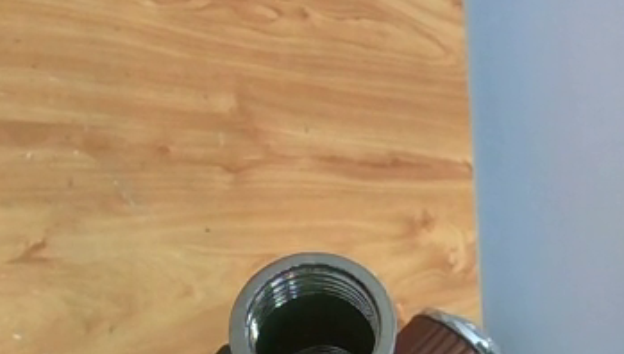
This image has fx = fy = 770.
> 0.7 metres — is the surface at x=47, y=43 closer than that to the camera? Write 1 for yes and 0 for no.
1
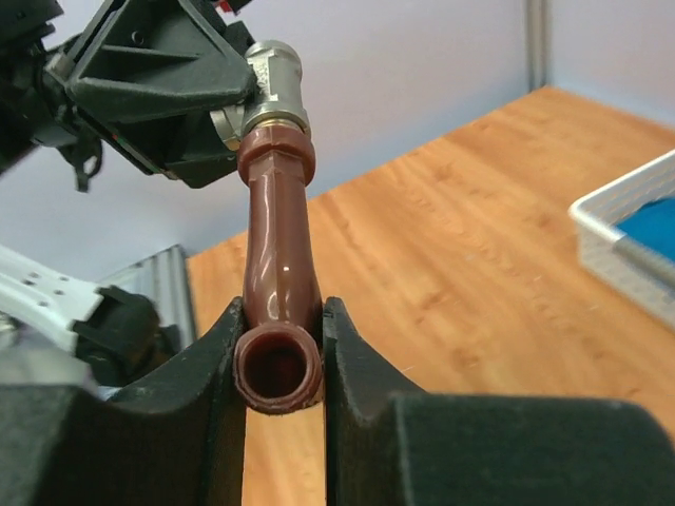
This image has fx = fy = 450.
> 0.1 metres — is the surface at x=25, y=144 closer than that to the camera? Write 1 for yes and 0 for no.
0
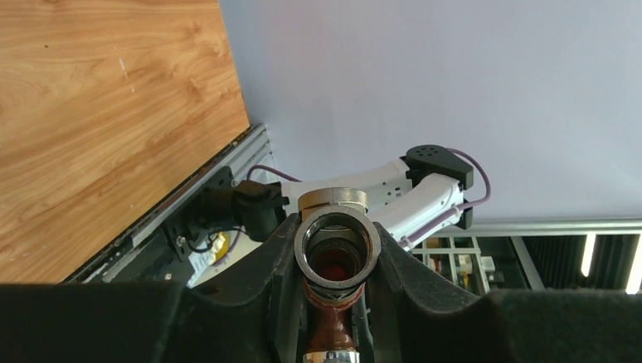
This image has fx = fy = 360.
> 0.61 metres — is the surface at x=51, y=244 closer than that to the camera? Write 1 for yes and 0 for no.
1
